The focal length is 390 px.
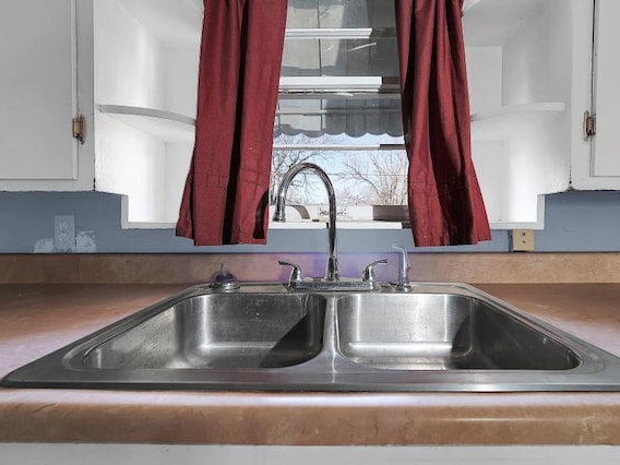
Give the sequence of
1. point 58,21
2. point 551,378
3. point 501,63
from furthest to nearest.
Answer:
1. point 501,63
2. point 58,21
3. point 551,378

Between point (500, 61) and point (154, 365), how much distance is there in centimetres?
144

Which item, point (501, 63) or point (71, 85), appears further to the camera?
point (501, 63)

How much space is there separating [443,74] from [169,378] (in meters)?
1.06

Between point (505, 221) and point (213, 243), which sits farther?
point (505, 221)

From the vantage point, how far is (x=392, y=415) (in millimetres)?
511

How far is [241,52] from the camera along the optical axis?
1.19 meters

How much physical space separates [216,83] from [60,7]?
428mm

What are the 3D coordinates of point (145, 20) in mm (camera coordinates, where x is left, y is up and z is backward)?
(518, 671, -1270)

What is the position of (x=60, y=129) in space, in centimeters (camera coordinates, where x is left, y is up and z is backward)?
(67, 28, -108)

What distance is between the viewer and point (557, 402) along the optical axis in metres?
0.52

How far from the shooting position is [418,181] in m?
1.17

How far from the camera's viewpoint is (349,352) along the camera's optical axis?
1.08m

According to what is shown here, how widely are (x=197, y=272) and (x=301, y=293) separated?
42 centimetres

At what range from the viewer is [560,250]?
4.35 feet

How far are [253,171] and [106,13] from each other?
1.94ft

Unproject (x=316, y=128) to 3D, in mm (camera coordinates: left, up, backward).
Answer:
(-23, 379, -1436)

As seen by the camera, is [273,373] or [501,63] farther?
[501,63]

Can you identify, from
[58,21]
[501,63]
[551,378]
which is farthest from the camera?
[501,63]

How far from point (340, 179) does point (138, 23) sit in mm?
820

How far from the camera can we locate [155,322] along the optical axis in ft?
3.16

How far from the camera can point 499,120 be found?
119 cm

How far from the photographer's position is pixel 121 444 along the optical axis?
1.74 feet
